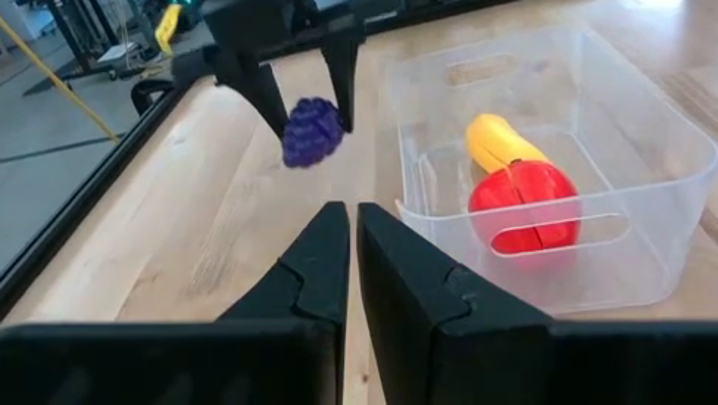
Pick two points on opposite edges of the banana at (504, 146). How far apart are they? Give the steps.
True size: about 3.4 cm
Opposite edges: (483, 168), (517, 134)
Apparent size = sqrt((517 - 483)^2 + (168 - 134)^2) = 48 px
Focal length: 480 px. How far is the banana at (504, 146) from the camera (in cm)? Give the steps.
Depth = focal length * true size / apparent size = 480 * 3.4 / 48 = 34.0 cm
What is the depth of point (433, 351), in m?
0.061
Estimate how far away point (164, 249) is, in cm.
38.8
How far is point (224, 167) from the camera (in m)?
0.476
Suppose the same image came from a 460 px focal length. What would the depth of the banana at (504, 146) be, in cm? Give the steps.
Depth = focal length * true size / apparent size = 460 * 3.4 / 48 = 32.6 cm
